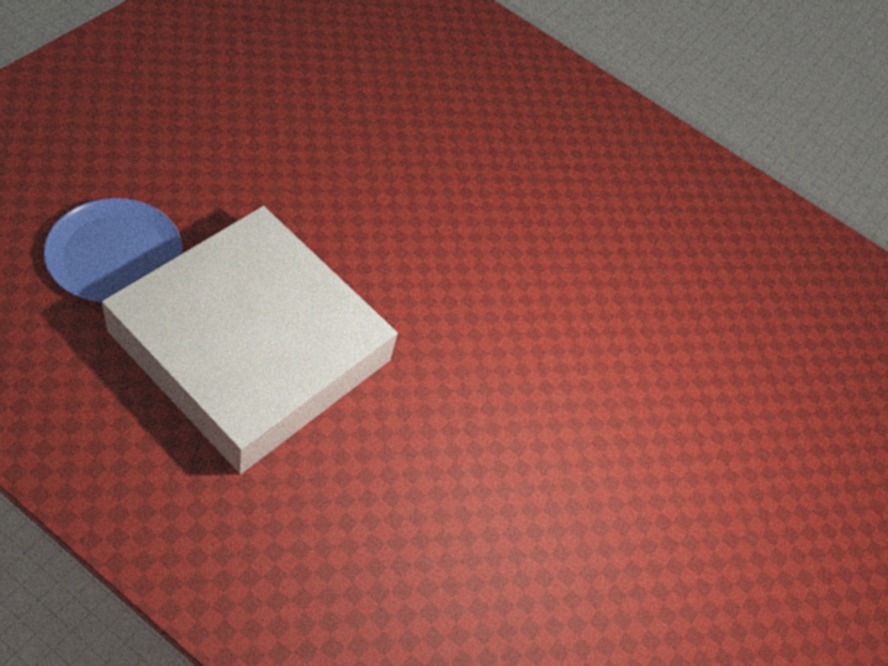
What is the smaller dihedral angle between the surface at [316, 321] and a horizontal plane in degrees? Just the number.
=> 0
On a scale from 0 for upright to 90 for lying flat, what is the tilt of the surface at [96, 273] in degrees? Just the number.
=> 90
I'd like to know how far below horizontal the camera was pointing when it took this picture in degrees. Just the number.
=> 55
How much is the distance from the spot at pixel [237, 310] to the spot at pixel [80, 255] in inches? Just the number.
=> 9.3
